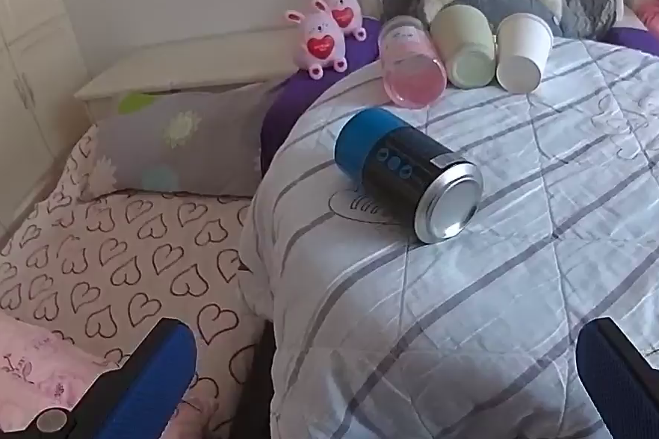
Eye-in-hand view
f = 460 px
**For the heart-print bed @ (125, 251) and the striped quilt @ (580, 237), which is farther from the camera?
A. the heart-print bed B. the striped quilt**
A

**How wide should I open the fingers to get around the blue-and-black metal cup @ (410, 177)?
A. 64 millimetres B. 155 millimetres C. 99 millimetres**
A

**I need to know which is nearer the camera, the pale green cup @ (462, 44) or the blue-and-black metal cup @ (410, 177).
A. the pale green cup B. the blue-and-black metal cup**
B

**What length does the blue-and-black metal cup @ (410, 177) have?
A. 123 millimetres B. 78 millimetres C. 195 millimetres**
A

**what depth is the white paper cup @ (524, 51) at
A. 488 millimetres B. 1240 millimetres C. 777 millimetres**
A

